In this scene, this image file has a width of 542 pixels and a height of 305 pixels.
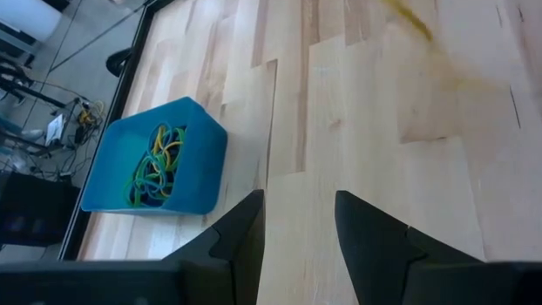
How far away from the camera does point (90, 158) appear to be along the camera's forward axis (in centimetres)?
251.9

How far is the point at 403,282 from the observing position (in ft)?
0.197

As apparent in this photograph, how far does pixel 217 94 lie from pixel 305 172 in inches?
7.70

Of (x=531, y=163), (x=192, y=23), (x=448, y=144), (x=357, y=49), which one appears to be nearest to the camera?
(x=531, y=163)

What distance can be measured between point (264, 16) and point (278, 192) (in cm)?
26.4

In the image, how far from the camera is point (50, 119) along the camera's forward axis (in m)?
3.180

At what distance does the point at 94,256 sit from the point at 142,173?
18.3cm

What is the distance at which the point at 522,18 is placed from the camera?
0.698ft

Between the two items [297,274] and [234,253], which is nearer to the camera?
[234,253]

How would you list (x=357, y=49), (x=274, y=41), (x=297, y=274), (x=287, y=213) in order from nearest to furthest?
(x=297, y=274)
(x=287, y=213)
(x=357, y=49)
(x=274, y=41)

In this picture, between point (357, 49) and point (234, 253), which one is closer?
point (234, 253)

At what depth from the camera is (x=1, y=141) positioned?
9.202 feet

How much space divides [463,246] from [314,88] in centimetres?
19.6

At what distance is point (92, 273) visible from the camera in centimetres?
3.5

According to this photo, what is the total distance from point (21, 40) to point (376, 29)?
5972 mm

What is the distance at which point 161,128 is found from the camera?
1.180ft

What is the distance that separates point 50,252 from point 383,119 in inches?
111.06

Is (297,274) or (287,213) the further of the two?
(287,213)

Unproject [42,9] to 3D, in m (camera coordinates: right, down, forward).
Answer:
(-3.544, -2.222, 4.392)

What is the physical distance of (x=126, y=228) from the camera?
405 millimetres

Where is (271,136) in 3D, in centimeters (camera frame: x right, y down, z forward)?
(0.1, -1.8, 31.4)

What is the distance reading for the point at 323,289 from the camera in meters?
0.224

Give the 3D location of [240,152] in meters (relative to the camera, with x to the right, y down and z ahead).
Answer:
(-0.036, -0.001, 0.333)
